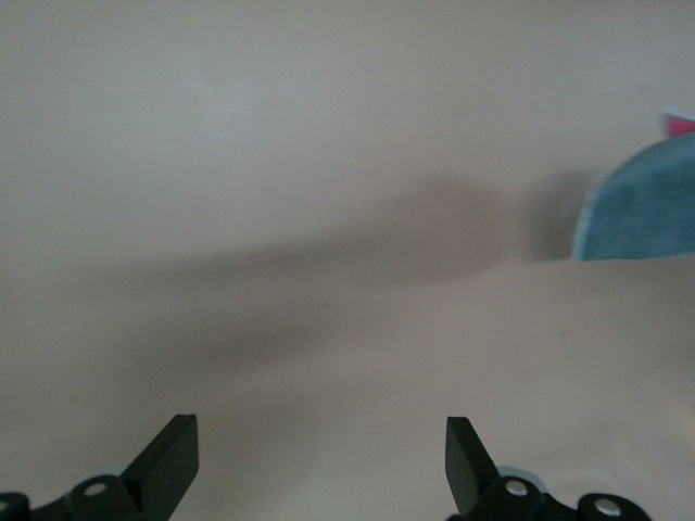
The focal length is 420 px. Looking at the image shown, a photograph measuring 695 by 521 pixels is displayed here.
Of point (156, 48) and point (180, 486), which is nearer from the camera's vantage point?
point (180, 486)

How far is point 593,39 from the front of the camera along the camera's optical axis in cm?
52.7

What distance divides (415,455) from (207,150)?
499 millimetres

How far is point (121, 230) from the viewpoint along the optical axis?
0.447 metres

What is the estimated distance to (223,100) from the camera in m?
0.443

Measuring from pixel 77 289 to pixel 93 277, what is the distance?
0.021 metres

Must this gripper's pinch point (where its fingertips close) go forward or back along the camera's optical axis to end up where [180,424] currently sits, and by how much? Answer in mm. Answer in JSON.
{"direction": "back", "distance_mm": 24}

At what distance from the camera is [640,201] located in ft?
1.610

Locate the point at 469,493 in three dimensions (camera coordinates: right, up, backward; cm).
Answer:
(3.4, -6.6, -12.0)

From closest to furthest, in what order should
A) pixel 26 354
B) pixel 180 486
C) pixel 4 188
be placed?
pixel 180 486 → pixel 4 188 → pixel 26 354

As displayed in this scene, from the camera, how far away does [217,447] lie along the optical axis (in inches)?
20.96

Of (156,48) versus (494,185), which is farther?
(494,185)

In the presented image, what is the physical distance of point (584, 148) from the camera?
55.9 centimetres

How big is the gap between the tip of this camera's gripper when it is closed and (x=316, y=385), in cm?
39.5

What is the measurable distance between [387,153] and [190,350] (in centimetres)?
32.9

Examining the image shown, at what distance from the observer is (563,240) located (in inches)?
23.14

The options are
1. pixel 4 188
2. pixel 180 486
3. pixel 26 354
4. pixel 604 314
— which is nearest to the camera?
pixel 180 486

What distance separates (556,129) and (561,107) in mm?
27

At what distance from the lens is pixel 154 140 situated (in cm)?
43.6

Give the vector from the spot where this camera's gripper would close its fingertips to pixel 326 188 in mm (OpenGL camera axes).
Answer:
(-18, 152, -327)

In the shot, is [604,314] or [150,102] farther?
[604,314]

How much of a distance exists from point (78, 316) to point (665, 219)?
2.247 feet

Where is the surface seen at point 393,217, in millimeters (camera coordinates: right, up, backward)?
(53, 59, -520)

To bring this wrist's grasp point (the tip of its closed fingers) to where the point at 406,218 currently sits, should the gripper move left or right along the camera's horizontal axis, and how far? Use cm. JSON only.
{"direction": "right", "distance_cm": 8.0}

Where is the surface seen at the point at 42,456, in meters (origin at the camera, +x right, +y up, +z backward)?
(-0.355, -0.221, -0.482)

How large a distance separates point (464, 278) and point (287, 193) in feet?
0.850

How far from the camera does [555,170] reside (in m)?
0.557
